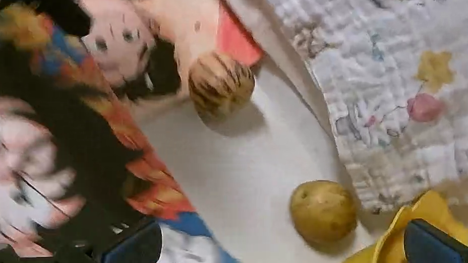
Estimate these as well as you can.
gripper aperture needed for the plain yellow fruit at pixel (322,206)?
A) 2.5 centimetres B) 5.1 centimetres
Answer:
B
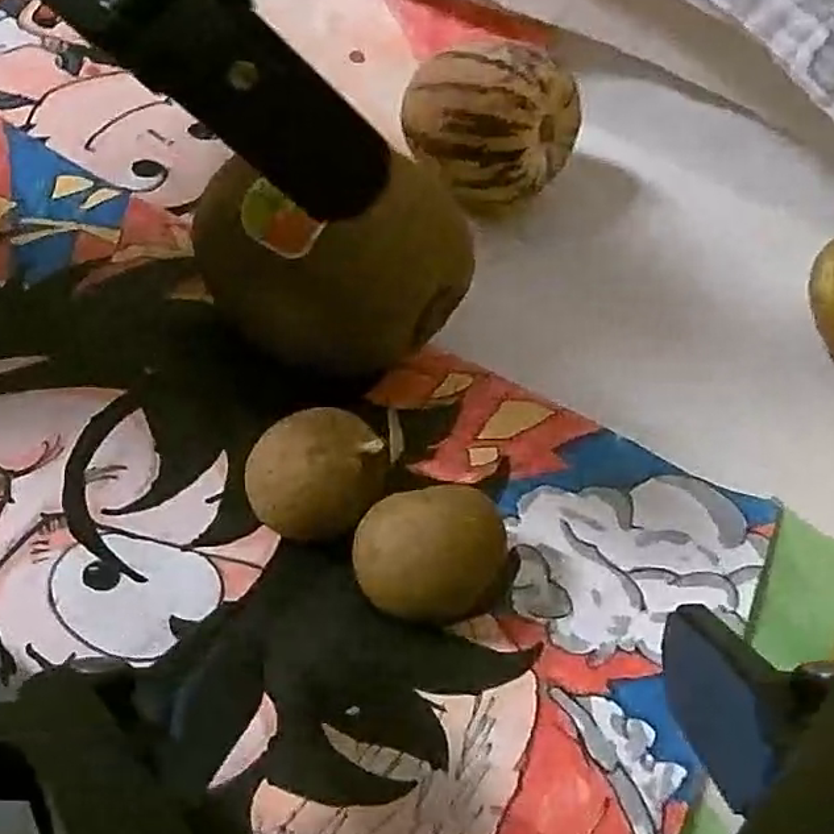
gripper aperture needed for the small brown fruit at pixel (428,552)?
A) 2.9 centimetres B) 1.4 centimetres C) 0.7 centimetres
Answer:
A
